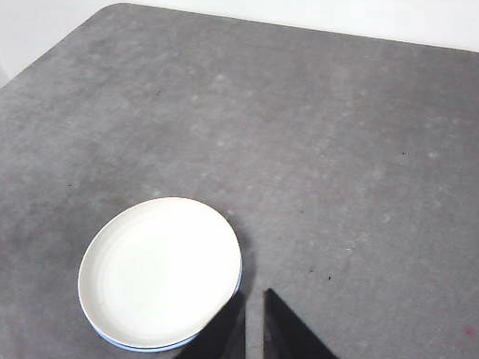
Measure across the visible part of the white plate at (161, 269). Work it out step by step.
Physical span ≈ 20.5 cm
Opposite edges: (98, 331), (217, 212)
Apparent span = √((217 − 98)² + (331 − 212)²) = 168 px
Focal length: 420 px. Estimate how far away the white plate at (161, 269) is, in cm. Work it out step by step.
Depth = focal length × physical span / apparent span = 420 × 20.5 / 168 = 51.2 cm
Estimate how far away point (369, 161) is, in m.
0.624
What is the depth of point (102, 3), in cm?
103.7
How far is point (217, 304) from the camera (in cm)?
50.9
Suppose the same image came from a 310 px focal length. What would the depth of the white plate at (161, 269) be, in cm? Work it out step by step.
Depth = focal length × physical span / apparent span = 310 × 20.5 / 168 = 37.8 cm
